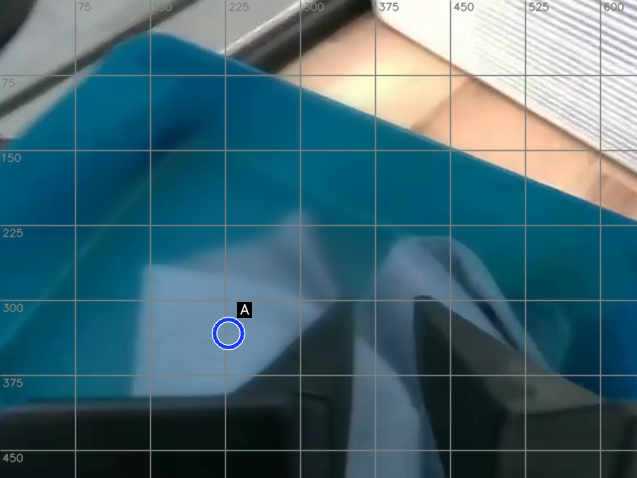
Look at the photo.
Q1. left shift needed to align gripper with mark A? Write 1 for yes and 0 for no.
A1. 1

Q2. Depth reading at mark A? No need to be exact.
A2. 18 centimeters

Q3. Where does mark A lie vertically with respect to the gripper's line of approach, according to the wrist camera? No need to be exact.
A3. down by 4 centimeters

